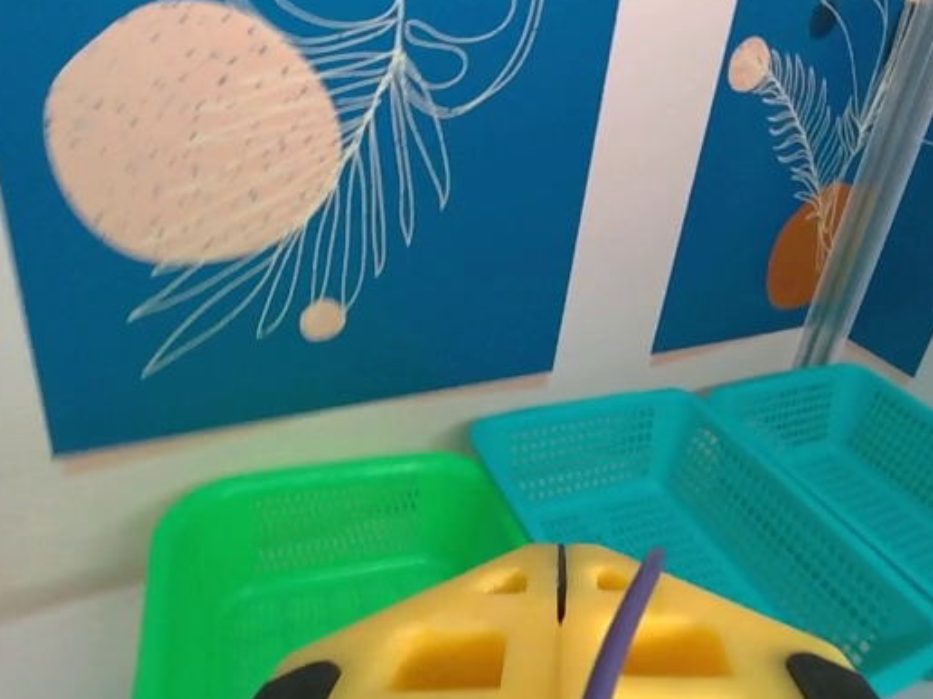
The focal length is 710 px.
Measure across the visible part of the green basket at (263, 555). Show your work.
Real size ≈ 26.9 cm
Edge pixels: (137, 662), (453, 455)
Size in pixels = sqrt((453 - 137)^2 + (662 - 455)^2) = 378 px
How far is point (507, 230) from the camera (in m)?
0.606
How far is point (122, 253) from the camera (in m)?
0.461
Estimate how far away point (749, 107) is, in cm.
68.3
